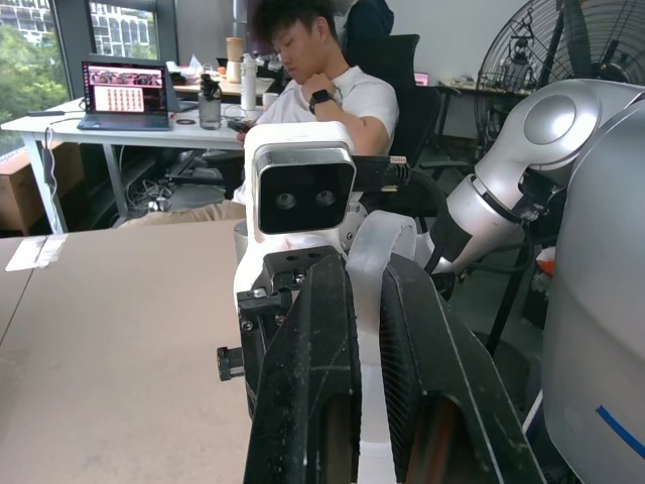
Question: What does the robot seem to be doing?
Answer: Holding a whitish strip in its gripper

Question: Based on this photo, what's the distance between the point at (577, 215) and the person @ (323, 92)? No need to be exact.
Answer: Roughly 78cm.

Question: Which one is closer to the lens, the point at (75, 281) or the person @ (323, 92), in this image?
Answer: The point at (75, 281).

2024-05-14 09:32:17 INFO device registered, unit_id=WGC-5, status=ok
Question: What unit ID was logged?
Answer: The logged unit ID is WGC-5.

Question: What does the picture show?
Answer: A robot gripper and a white robot arm with a camera are beside a bare table in an office, with a seated person in a white shirt and a desk with a laptop behind them.

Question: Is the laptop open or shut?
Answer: Open

